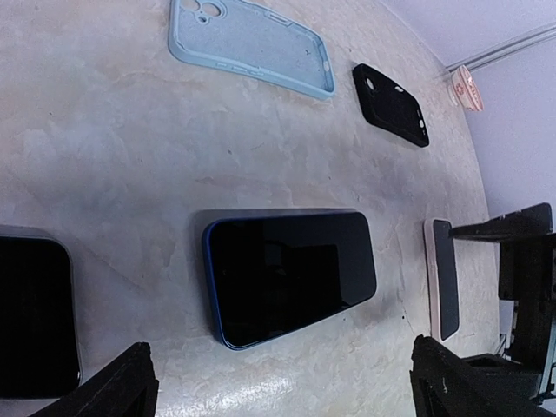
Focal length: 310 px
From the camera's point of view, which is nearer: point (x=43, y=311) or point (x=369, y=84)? point (x=43, y=311)
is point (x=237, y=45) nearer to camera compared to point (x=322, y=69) Yep.
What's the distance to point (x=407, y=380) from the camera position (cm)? 26.1
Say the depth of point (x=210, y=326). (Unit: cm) 15.4
